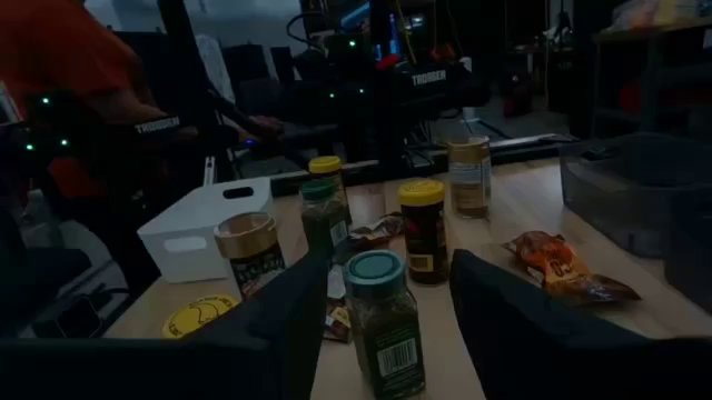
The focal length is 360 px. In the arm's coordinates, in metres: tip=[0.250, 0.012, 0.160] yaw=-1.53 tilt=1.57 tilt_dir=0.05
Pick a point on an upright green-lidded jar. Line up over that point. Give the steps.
Upright green-lidded jar: pixel (381, 323)
Going straight down, the gripper lands: below the picture
Gap right in the picture ≈ -0.015 m
Gap up in the picture ≈ 0.096 m
Picture right, in the arm's axes = (cos(yaw), sin(yaw)) = (cos(-1.53), sin(-1.53)) = (0.041, -0.999)
Picture up, in the arm's axes = (-sin(yaw), cos(yaw)) = (0.999, 0.041)
Move = gap right × picture right + gap up × picture up = -0.015 × (0.041, -0.999) + 0.096 × (0.999, 0.041) = (0.095, 0.019) m
New position = tip + move = (0.250, 0.012) + (0.095, 0.019) = (0.345, 0.031) m
Length of the move = √(0.095² + 0.019²) = 0.097 m
Lined up already (within 0.02 m)? 0.097 ≥ 0.02, so no
